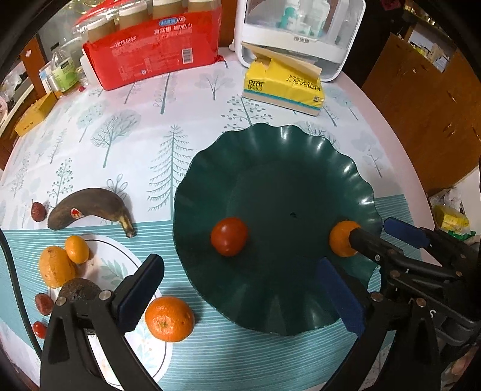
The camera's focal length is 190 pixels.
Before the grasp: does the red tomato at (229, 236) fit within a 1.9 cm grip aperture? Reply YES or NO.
NO
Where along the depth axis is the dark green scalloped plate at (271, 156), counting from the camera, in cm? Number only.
22.3
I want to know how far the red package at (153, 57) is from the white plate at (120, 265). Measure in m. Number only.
0.378
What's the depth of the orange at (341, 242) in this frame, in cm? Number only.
16.0
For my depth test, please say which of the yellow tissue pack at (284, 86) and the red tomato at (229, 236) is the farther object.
yellow tissue pack
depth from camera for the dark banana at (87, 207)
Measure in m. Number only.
0.159
